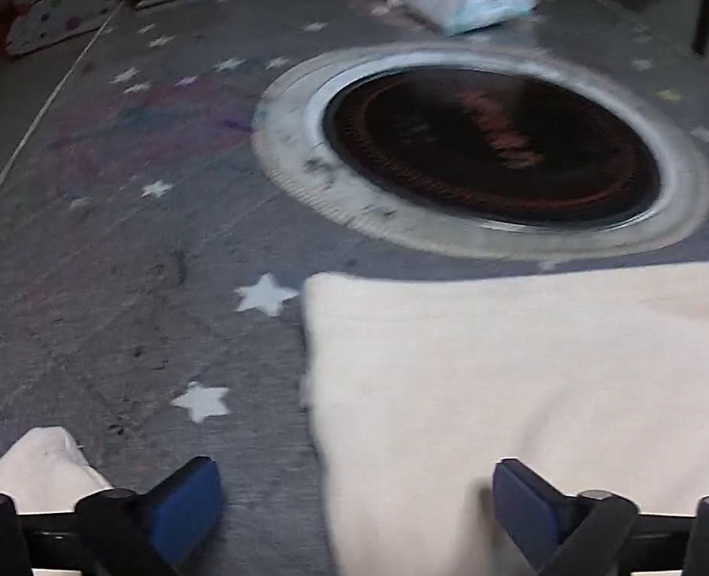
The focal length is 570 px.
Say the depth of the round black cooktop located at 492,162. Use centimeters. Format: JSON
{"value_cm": 34.0}

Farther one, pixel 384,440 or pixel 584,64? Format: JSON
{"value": "pixel 584,64"}

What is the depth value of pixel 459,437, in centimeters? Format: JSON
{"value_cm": 18.5}

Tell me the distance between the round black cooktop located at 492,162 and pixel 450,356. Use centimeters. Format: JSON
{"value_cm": 17.4}

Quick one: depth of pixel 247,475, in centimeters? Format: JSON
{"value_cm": 18.3}

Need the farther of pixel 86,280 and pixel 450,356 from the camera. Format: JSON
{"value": "pixel 86,280"}

